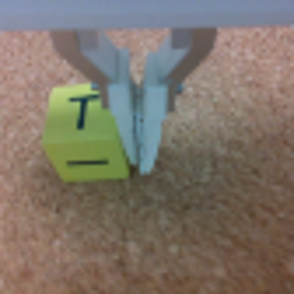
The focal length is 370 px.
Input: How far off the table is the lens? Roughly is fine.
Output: 16 centimeters.
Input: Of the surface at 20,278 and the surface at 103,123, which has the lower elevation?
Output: The surface at 20,278.
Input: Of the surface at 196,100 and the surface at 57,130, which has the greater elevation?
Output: The surface at 57,130.
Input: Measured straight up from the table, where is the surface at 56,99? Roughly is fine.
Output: 4 centimeters.
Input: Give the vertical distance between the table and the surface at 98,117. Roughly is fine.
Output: 4 centimeters.
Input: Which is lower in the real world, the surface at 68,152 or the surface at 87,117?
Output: The surface at 68,152.
